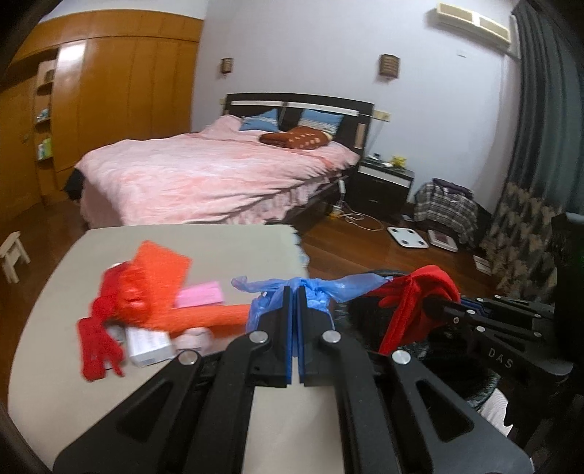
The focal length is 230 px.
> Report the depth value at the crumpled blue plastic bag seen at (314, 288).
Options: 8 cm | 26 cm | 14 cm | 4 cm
14 cm
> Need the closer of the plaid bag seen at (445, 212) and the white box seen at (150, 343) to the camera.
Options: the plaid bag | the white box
the white box
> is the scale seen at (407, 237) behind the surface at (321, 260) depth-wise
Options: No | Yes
Yes
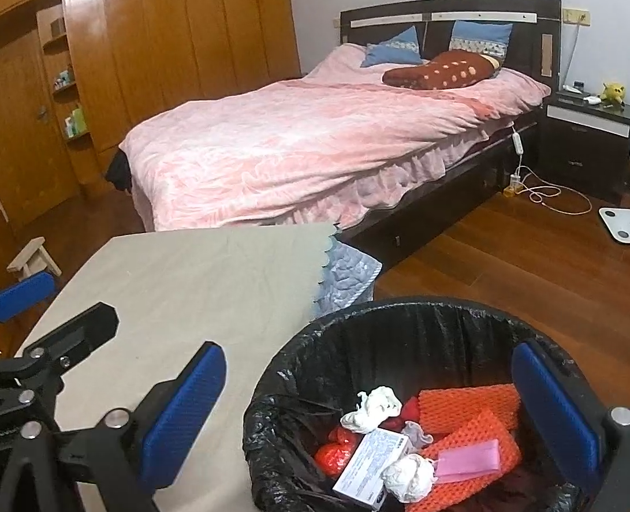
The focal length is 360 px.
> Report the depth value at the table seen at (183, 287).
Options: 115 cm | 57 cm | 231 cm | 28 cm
57 cm
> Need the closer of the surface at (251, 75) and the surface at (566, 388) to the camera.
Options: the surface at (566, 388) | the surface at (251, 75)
the surface at (566, 388)
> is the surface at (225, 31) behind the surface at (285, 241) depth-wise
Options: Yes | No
Yes
